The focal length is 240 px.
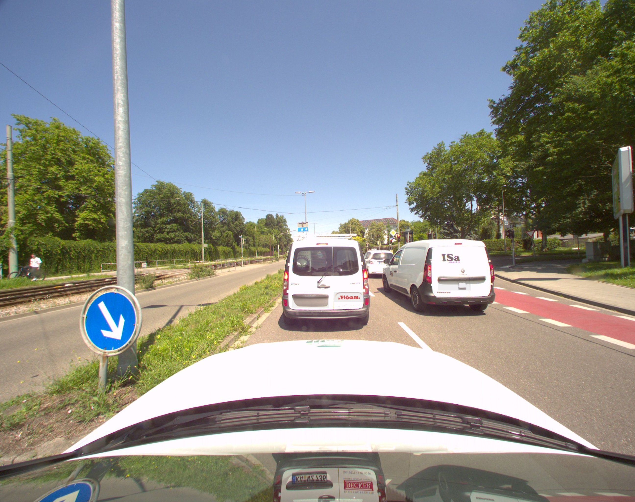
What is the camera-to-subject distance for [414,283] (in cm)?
591

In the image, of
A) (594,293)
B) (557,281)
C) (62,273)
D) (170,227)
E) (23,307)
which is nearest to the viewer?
(594,293)

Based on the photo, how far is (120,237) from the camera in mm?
25506

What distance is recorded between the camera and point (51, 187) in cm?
2231

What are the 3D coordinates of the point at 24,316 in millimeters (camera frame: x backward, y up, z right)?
(-6522, -1803, -8160)

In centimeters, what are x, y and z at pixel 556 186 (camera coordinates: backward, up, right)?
(-1858, 484, 1838)

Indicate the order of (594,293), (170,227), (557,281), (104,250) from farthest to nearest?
(170,227) → (104,250) → (557,281) → (594,293)

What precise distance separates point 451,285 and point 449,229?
59600mm

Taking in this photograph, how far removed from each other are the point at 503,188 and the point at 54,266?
55.2 meters

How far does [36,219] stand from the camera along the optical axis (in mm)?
24129

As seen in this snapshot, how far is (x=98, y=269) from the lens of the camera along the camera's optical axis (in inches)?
892

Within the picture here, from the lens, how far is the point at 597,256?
55.9ft

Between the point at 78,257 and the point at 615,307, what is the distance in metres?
32.4

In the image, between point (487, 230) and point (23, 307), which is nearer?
point (23, 307)

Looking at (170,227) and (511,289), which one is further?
(170,227)

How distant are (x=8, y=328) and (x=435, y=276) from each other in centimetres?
991

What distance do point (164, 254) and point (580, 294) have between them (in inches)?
1525

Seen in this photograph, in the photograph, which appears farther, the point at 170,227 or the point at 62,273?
the point at 170,227

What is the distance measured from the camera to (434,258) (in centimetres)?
550

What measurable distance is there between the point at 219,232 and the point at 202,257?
13.4 m

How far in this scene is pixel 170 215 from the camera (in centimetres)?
4232

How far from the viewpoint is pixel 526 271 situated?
14138 mm

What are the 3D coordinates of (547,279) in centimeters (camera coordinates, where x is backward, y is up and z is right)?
(-1027, -126, 974)
